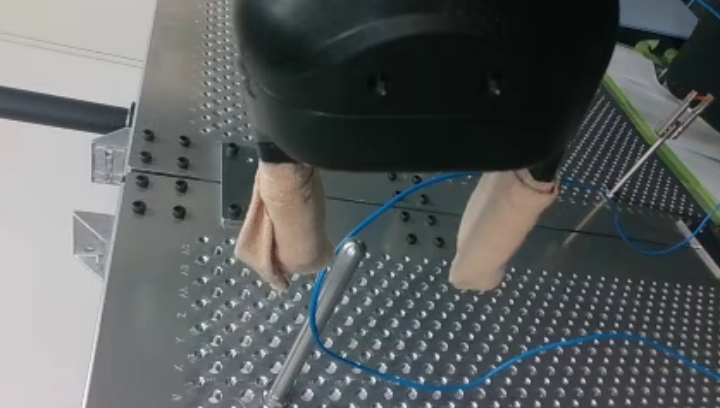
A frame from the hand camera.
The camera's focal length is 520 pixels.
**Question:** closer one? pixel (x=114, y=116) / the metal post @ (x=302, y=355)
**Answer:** The metal post @ (x=302, y=355)

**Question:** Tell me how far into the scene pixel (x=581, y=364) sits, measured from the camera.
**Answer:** 46.6 centimetres

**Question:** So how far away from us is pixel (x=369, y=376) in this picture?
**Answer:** 38.1 centimetres

